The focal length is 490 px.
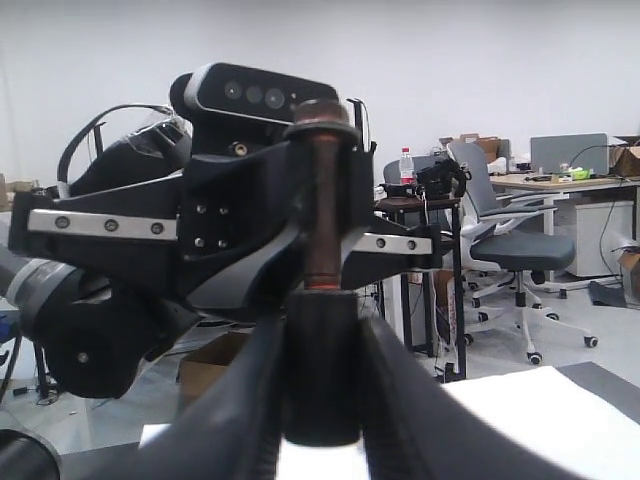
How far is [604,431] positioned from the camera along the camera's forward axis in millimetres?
573

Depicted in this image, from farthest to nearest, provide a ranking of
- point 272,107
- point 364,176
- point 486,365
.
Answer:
point 486,365, point 272,107, point 364,176

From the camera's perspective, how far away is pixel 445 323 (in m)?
2.40

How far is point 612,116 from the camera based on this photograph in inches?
152.68

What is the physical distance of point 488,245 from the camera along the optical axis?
2.54m

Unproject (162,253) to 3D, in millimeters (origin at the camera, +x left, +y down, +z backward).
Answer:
(59, 14, -183)

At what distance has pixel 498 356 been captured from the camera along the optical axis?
7.596ft

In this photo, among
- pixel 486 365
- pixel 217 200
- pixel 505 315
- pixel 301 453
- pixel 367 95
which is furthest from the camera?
pixel 367 95

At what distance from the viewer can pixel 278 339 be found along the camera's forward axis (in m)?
0.10

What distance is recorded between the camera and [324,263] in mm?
112

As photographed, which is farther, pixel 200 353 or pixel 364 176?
pixel 200 353

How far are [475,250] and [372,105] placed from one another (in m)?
1.76

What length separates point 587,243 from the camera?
317.6cm

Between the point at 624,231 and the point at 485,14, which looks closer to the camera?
the point at 624,231

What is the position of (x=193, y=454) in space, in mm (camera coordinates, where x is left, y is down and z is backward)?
(17, 31, -64)

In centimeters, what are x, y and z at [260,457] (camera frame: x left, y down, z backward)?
(0.9, 3.7, -7.6)

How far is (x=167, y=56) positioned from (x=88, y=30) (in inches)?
22.29

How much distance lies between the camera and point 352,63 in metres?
3.78

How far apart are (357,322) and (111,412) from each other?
2.30 meters

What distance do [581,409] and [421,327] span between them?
5.879 feet

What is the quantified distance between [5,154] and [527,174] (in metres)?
3.78

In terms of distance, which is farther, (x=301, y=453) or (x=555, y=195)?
(x=555, y=195)

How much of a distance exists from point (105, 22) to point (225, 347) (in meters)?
2.67
